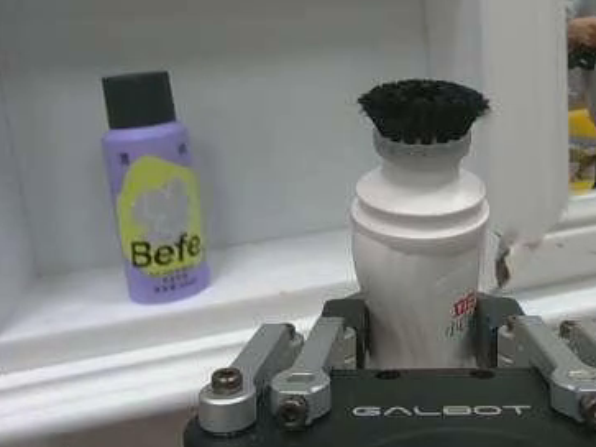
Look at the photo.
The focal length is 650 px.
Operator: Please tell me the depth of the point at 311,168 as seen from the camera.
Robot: 0.436 m
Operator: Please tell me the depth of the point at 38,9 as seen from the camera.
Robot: 0.391 m
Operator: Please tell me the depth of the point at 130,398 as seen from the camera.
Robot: 0.334 m
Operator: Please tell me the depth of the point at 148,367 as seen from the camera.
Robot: 0.346 m
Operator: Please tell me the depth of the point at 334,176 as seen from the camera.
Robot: 0.440 m
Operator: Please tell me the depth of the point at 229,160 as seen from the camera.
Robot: 0.428 m
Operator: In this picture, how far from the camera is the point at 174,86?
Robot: 0.412 m
